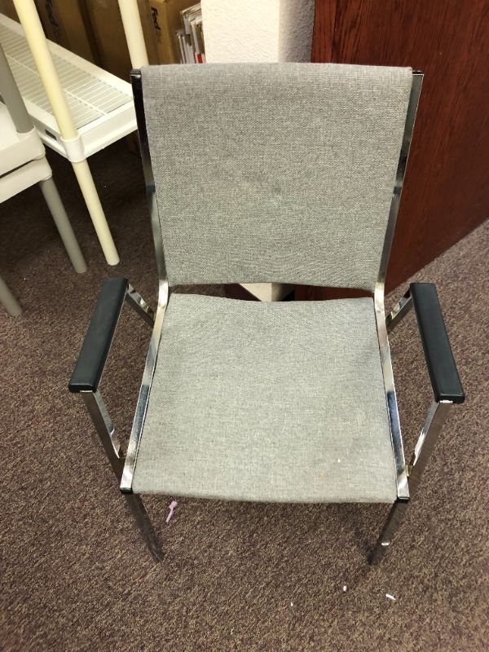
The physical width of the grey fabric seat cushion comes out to 1.4 feet.
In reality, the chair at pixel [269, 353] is 2.0 feet wide.
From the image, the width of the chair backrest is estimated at 1.4 feet.
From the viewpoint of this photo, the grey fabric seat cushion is 5.0 feet away.
